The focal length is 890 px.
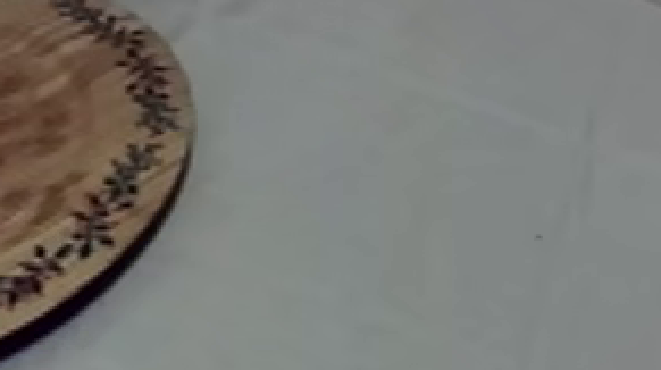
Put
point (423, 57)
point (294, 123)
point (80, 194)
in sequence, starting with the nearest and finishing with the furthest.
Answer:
point (80, 194) < point (294, 123) < point (423, 57)

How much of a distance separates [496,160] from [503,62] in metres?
0.10

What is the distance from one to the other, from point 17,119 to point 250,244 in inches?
5.18

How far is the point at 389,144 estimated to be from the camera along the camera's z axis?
43.4 centimetres

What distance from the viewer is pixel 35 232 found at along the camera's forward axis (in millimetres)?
346

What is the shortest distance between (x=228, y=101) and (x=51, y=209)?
0.390 feet

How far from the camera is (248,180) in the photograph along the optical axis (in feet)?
1.31

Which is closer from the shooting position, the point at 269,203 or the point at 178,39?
the point at 269,203

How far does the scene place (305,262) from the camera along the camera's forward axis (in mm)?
364

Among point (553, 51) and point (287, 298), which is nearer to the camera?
point (287, 298)

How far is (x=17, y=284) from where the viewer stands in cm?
32.3

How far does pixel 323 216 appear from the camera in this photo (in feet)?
1.27

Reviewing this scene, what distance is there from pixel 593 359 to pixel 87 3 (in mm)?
326

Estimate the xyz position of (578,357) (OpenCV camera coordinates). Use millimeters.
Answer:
(100, 70, 343)

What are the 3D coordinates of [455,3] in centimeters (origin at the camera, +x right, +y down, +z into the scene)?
(7.7, -11.6, 55.0)

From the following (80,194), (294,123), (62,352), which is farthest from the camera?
(294,123)

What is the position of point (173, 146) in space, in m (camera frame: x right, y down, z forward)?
(-0.070, -0.018, 0.390)

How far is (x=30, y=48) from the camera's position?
1.448ft

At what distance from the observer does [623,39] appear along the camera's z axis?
551mm

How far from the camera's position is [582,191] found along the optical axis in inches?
16.71

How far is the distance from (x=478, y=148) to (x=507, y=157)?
16 mm

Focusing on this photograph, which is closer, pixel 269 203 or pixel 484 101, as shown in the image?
pixel 269 203

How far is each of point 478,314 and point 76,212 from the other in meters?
0.17
